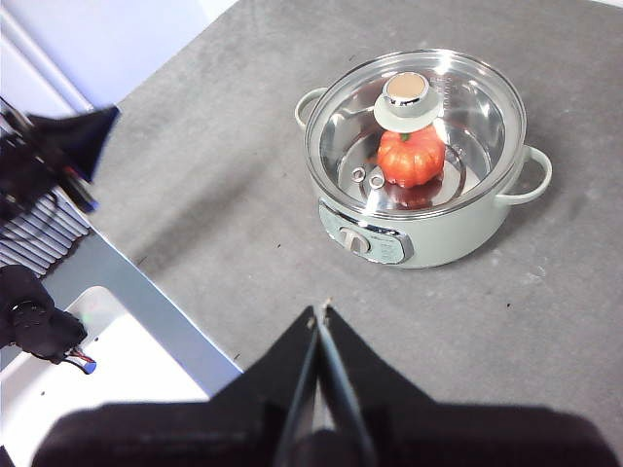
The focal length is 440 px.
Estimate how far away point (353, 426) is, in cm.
8.0
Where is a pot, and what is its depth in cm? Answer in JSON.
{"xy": [422, 226], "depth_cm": 43.8}
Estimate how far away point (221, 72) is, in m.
0.819
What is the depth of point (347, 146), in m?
0.588
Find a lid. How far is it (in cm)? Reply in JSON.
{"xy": [453, 116], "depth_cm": 54.0}
